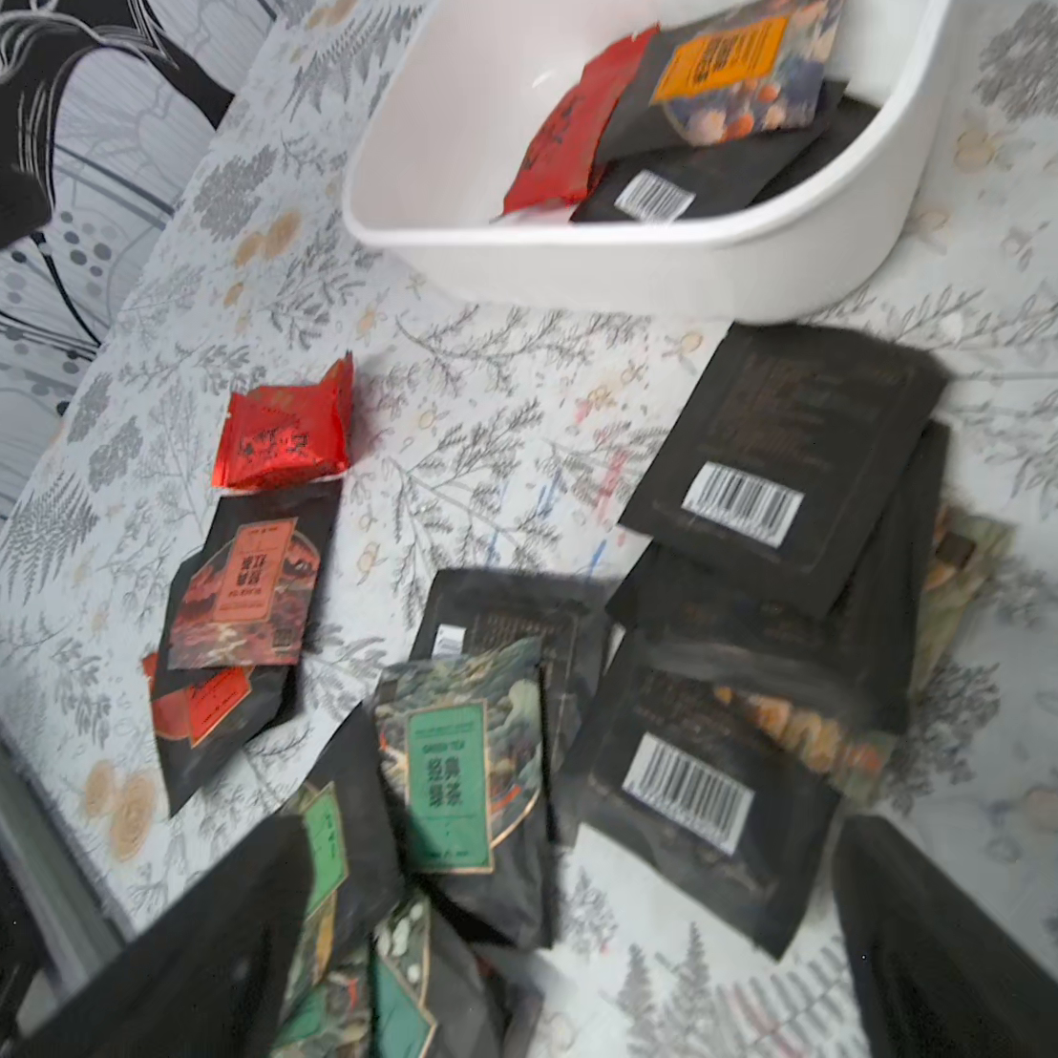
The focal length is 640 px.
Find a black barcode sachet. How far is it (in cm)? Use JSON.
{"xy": [697, 783], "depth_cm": 18.4}
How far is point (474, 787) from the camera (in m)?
0.22
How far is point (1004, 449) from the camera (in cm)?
18.2
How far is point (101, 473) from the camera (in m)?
0.49
